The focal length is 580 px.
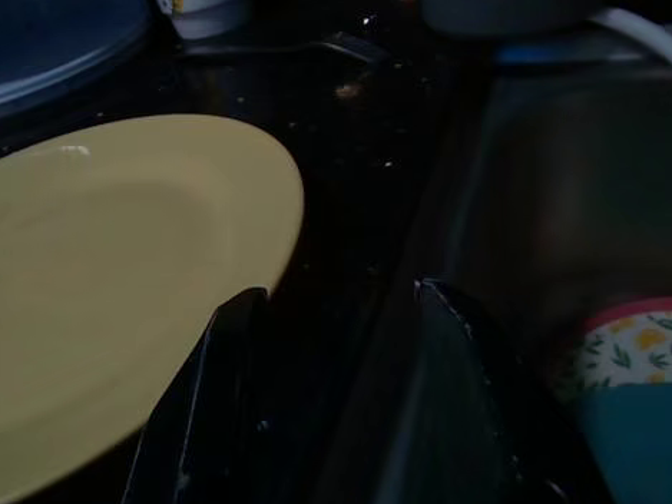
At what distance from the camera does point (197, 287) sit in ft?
0.68

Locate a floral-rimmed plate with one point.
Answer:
[664, 342]

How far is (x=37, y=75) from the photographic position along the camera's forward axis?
42.1 cm

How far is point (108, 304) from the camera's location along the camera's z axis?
21.5cm

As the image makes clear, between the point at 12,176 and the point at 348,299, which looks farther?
the point at 12,176

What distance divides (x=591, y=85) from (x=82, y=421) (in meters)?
0.29

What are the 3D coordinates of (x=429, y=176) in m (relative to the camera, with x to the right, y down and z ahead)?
(0.040, -0.033, 0.251)

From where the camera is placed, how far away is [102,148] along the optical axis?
294 millimetres

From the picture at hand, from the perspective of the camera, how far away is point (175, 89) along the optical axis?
1.258 feet

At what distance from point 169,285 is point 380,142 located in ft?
0.41

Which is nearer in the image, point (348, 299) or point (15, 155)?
point (348, 299)

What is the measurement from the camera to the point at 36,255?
0.25 meters

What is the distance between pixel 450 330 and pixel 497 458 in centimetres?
2.4

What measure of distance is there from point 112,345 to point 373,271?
0.09 m

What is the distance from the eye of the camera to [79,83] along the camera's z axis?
0.43m

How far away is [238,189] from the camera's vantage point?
236 millimetres

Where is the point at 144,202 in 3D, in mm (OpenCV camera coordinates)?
(-89, -23, 263)

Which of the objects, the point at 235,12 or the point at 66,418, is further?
the point at 235,12
